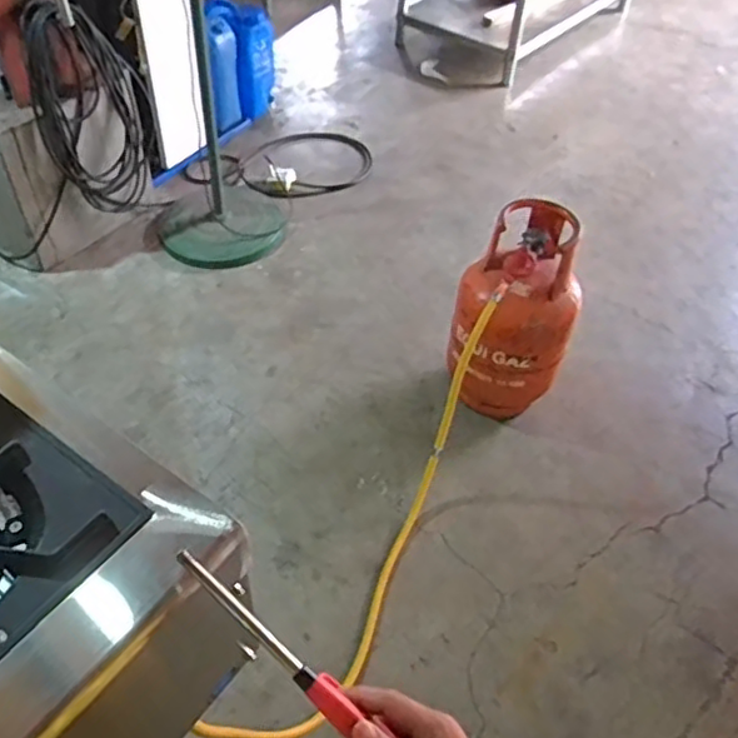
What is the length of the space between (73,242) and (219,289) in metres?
0.509

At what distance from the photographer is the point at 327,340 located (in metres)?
2.157

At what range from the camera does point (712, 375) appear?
2.093 m

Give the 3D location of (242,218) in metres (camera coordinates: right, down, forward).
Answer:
(-0.436, -0.514, 2.443)

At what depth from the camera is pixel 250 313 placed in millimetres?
2217

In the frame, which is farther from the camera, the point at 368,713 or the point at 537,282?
the point at 537,282

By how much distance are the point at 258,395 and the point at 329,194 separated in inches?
37.34

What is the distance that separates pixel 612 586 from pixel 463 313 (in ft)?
2.315

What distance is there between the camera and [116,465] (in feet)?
2.079

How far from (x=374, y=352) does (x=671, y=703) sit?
113.1 centimetres

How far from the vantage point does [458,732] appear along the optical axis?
1.653ft

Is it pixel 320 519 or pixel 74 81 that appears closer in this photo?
pixel 320 519

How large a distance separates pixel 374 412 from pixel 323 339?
12.11 inches

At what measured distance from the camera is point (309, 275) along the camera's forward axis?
2.353 metres

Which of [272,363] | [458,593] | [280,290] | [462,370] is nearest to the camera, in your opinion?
[458,593]

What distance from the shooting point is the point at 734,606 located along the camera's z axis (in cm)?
163.1

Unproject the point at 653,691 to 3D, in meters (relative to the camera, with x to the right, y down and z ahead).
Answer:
(0.570, 0.651, 1.505)

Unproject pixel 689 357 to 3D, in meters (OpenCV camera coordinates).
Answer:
(0.895, -0.032, 2.123)

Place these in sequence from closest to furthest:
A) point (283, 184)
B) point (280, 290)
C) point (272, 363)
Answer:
point (272, 363) → point (280, 290) → point (283, 184)

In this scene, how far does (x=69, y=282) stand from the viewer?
223.0 cm

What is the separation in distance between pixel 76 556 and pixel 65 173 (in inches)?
73.50

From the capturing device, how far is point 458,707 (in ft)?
4.853

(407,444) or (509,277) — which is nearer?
(509,277)
